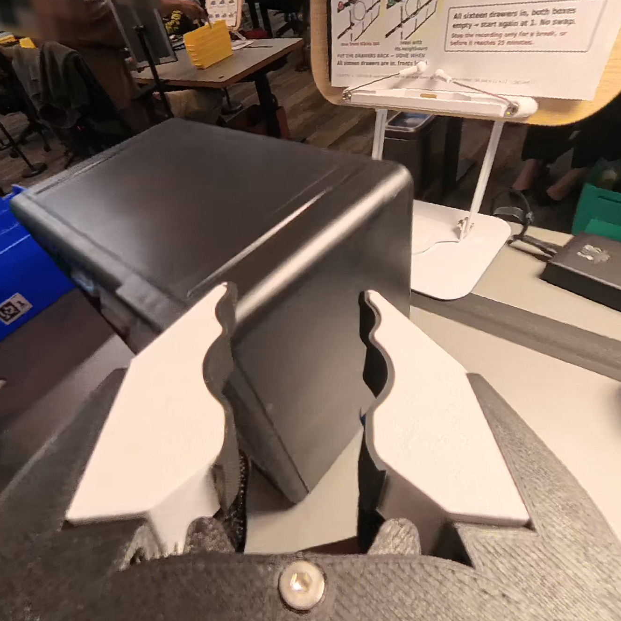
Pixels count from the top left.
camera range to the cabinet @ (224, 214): 21.5 cm
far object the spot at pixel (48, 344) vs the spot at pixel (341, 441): the spot at pixel (48, 344)
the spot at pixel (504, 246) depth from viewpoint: 47.4 cm
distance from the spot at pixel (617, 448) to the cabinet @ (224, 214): 33.8 cm
